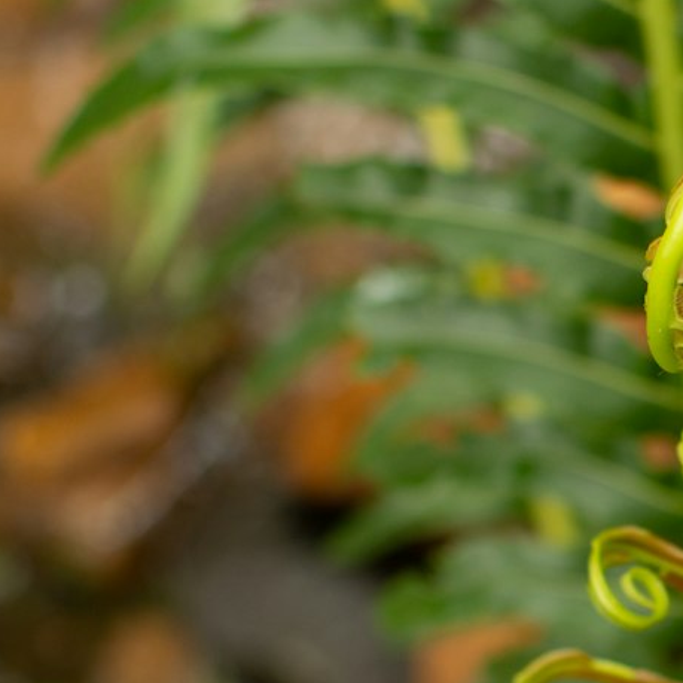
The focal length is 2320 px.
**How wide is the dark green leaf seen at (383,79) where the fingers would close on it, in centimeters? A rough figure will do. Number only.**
2

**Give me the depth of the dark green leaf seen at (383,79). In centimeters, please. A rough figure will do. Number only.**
53

